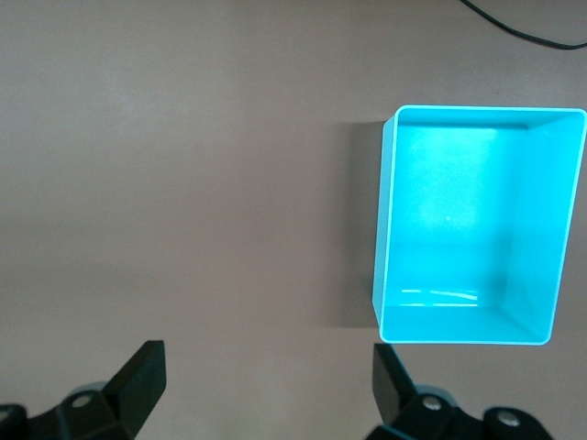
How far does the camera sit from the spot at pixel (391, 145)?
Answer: I'd say 47.6 centimeters.
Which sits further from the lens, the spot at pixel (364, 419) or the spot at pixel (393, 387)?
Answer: I think the spot at pixel (364, 419).
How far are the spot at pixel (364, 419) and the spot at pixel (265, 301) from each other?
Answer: Straight line: 28.7 centimeters.
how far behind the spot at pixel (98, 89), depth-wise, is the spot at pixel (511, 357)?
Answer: Roughly 8.1 centimeters farther from the camera.
